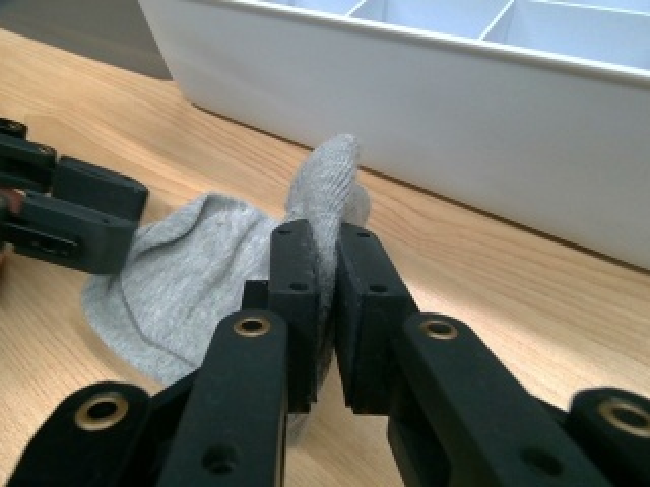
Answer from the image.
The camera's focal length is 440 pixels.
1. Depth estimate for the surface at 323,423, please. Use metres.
0.153 m.
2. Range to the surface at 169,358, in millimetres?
169 mm.
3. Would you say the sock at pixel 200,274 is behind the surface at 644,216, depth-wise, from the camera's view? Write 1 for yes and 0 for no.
1
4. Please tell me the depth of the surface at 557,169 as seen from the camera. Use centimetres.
15.9 cm.
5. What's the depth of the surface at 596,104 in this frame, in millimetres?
134 mm.
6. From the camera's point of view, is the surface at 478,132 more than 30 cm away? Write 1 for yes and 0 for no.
0
